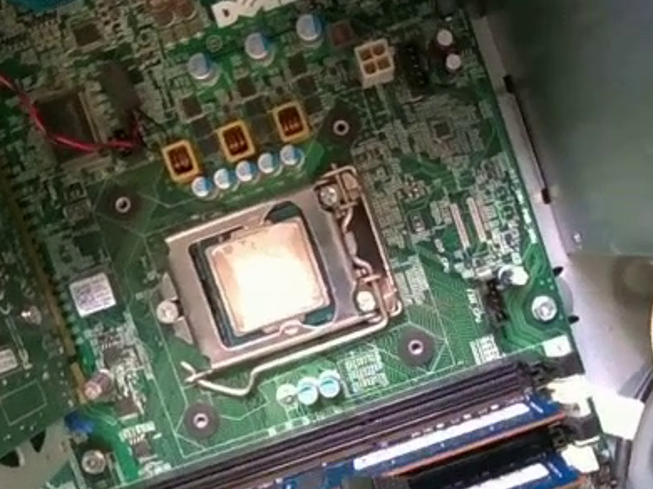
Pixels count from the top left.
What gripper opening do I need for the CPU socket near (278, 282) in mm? About 51 millimetres.
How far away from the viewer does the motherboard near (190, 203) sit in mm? About 215 millimetres.
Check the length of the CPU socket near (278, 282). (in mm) About 72 millimetres.
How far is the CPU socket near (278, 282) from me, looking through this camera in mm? About 212 millimetres.
